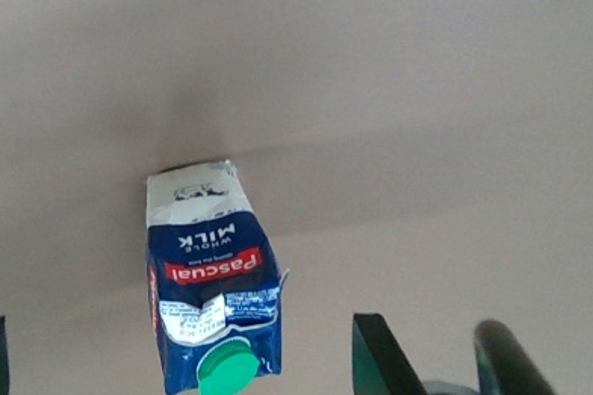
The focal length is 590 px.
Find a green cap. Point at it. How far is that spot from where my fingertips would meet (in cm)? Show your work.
Where the fingertips would meet: at (180, 324), depth ~ 16.4 cm
Green cap: at (230, 367), depth ~ 31.5 cm
Forward = object depth - fingertip depth = 31.5 - 16.4 = 15.1 cm
Right of the fingertips ~ 1.7 cm
Down from the fingertips ~ 7.8 cm
Total distance = sqrt(forward**2 + right**2 + down**2) = sqrt(15.1**2 + 1.7**2 + 7.8**2) = 17.1 cm
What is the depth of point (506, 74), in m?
0.458
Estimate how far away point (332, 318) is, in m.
0.528
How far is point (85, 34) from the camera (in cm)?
46.5
